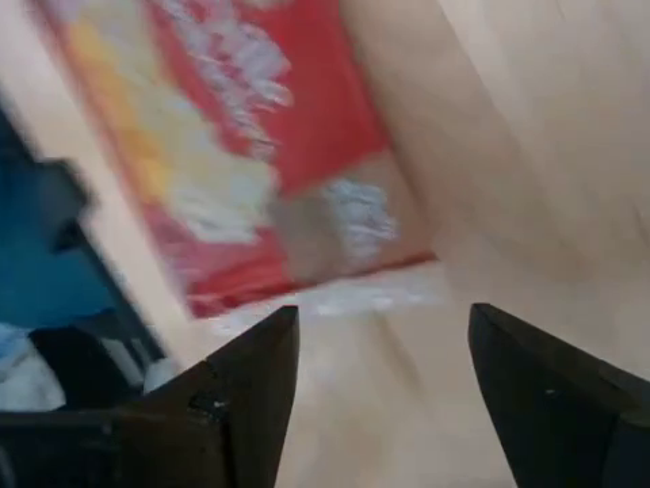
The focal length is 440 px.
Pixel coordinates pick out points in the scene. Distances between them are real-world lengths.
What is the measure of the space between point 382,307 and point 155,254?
0.124 metres

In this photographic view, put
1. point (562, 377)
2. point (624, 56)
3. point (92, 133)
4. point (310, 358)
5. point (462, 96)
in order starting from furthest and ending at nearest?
point (92, 133), point (310, 358), point (462, 96), point (624, 56), point (562, 377)

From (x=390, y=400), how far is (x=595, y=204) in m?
0.106

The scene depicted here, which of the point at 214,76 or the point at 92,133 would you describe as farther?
the point at 92,133

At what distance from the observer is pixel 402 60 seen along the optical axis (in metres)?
0.118

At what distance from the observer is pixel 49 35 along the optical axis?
0.192 m

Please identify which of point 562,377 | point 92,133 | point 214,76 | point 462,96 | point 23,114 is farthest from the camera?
point 23,114

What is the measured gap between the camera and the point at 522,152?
0.364 feet

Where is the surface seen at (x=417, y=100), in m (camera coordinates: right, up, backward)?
(0.026, 0.040, -0.120)

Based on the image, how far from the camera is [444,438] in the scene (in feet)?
0.541

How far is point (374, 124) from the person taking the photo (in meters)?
0.124

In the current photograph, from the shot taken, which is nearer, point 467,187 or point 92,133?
point 467,187

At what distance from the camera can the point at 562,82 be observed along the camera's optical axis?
0.100 m

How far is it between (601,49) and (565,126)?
0.058 ft

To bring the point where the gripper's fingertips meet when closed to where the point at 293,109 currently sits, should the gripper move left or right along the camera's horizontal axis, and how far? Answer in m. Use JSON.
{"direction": "left", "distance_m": 0.024}

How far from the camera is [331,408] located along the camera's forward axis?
0.195 meters

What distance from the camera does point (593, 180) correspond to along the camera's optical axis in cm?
10.5

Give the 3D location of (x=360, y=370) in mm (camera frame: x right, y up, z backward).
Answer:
(15, -51, -175)

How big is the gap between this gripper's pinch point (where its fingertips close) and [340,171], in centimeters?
5.0

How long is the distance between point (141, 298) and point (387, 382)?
147mm

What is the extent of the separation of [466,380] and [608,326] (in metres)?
0.050

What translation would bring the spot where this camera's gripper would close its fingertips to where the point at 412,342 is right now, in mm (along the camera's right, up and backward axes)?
(17, -16, -46)

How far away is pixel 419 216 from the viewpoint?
0.129 metres

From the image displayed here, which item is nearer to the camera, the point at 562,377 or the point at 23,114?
the point at 562,377

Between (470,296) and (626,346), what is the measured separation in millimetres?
43

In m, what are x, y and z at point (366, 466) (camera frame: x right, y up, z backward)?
(0.019, -0.101, -0.197)

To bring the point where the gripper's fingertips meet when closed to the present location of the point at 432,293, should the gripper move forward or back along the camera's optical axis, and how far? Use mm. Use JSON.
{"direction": "forward", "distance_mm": 34}
